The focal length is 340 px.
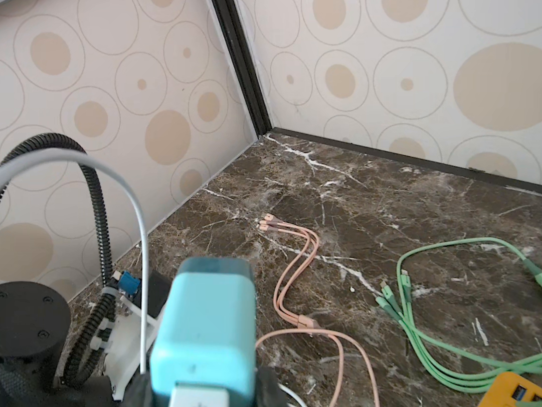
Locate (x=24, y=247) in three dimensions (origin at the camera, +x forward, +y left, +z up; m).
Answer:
(0.513, 0.429, -0.073)

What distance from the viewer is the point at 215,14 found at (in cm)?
64.9

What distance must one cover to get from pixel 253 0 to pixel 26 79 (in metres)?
0.41

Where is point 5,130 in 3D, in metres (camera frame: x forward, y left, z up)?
(0.447, 0.410, 0.107)

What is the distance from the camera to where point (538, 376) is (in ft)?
1.08

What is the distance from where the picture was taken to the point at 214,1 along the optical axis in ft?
2.06

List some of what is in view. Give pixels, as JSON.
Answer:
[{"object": "lifted USB charger", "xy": [206, 332]}]

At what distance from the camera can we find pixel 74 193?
0.55 m

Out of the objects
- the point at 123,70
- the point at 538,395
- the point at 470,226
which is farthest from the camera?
the point at 123,70

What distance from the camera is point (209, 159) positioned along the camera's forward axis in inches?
29.33

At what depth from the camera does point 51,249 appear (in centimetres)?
54.8

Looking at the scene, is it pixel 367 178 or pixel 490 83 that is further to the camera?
pixel 367 178

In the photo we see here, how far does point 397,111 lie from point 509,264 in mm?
257

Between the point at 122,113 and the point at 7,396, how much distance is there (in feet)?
1.65

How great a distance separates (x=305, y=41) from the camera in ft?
1.97

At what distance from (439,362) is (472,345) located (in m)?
0.03

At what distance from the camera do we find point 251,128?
805 mm

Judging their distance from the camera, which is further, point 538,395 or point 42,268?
point 42,268
